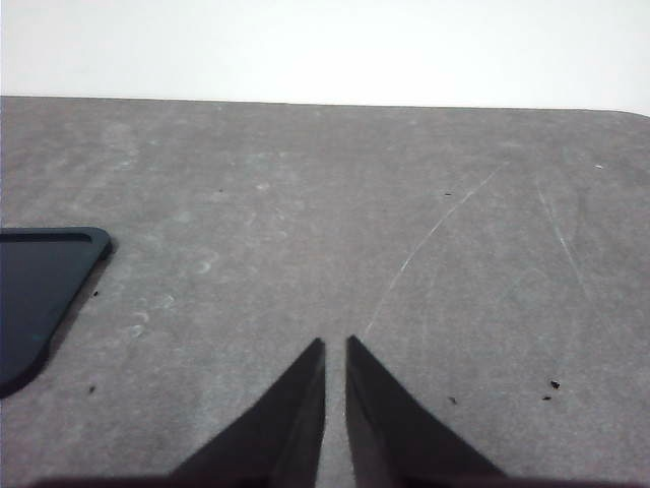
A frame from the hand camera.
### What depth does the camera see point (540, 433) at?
23.8 cm.

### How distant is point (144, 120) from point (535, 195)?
49.1 cm.

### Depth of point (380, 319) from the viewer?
30.5 cm.

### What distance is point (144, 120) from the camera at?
61.0 cm.

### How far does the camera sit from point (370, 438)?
8.4 cm.

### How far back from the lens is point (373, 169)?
50.8 cm.

